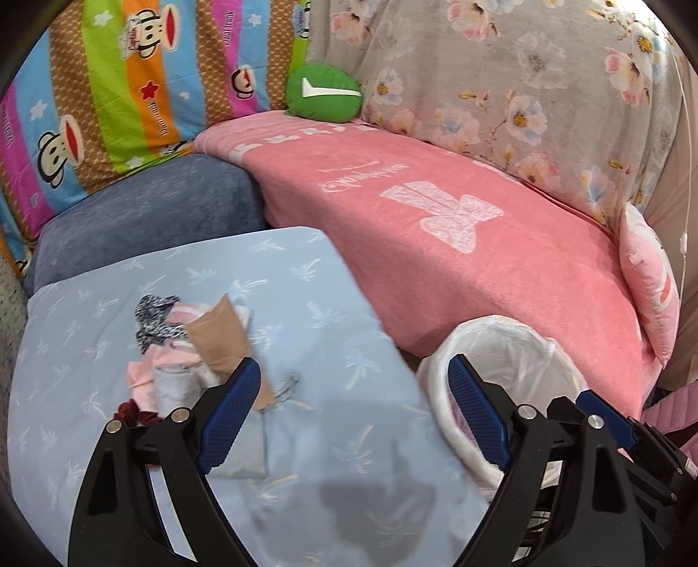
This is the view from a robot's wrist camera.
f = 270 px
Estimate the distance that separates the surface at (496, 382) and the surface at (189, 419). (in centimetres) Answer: approx 48.2 centimetres
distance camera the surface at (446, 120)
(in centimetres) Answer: The surface at (446, 120) sits about 84.7 centimetres away.
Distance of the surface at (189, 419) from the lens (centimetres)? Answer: The depth is 6.6 centimetres.
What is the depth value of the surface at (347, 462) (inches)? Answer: 8.4 inches.
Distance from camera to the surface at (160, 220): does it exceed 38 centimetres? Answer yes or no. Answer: yes
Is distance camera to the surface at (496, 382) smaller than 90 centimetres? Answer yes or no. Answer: yes
